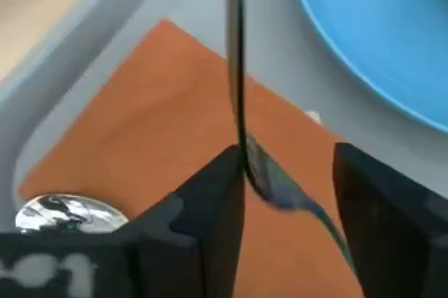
**Find the left/right offset of the napkin @ (148, 125) relative to the tips of the gripper.**
left: 0.073 metres

**Is the spoon @ (64, 216) leftward or rightward of the gripper?**
left

**How much distance separates the camera from the napkin @ (148, 125)?**
0.222 metres

**Project the fingertip-to-spoon @ (64, 216) vector onto the approach axis: how long is it?**
0.066 metres

**Homework: in the wrist camera image, how far above or below the gripper axis is the spoon @ (64, 216)?**
down: 0.070 metres

